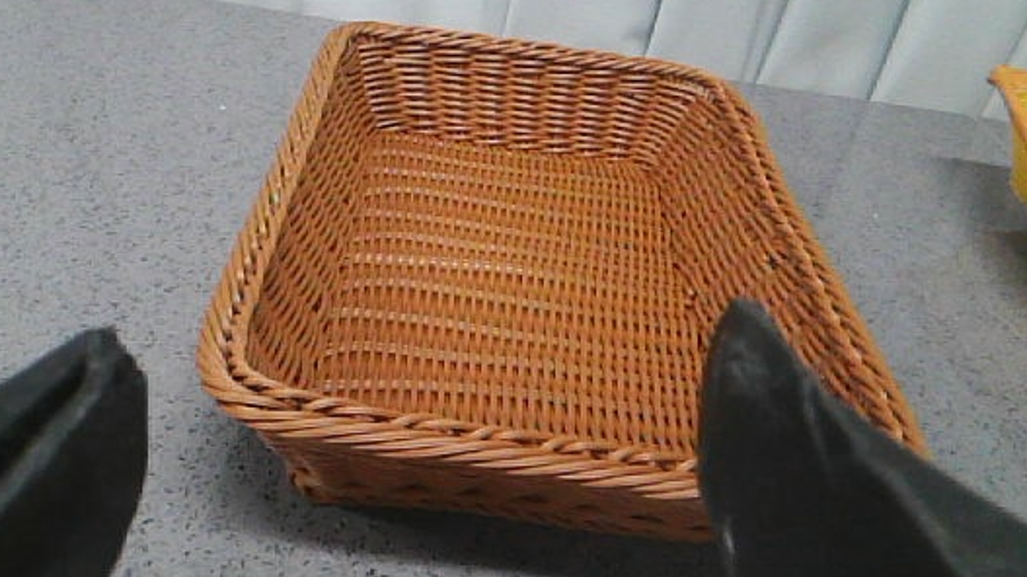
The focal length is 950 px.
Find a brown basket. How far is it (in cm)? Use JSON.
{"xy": [497, 244], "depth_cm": 48.5}
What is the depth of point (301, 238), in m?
0.406
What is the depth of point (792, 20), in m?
0.750
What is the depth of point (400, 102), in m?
0.573
